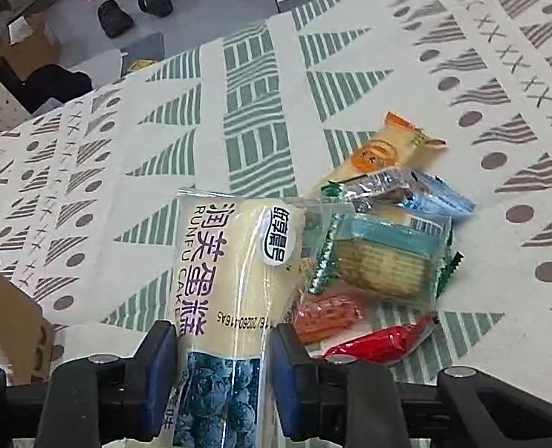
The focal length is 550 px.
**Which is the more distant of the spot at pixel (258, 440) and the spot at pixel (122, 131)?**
the spot at pixel (122, 131)

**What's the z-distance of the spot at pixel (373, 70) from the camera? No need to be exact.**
0.46 m

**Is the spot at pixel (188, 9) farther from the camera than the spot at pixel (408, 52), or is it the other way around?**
the spot at pixel (188, 9)

